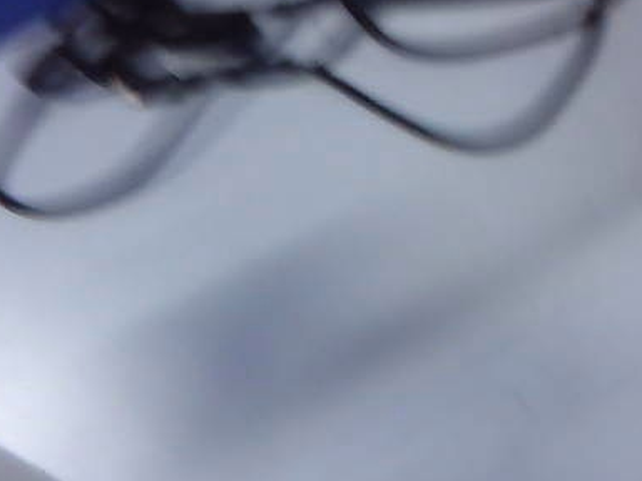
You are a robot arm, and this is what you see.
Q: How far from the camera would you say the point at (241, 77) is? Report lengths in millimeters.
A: 321
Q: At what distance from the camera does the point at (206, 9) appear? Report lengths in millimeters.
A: 348
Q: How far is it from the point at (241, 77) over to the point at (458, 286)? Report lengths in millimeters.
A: 139
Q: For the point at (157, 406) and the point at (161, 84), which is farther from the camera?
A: point at (161, 84)
